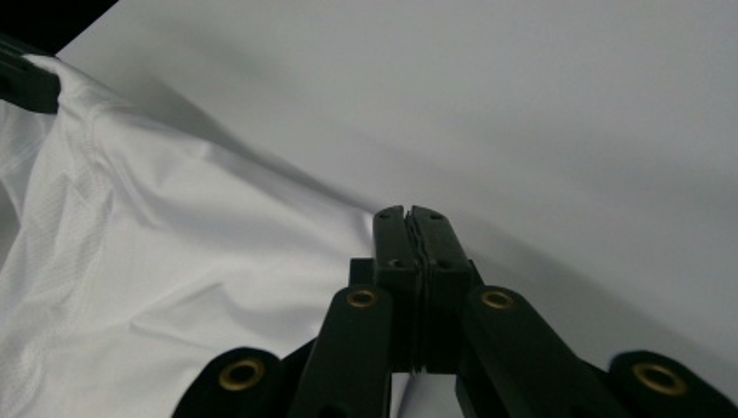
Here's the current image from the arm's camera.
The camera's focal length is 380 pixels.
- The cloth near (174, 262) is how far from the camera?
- Roughly 16.8 centimetres.
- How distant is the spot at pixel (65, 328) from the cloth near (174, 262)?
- Roughly 6.9 centimetres.
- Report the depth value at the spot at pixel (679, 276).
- Roughly 11.1 centimetres.
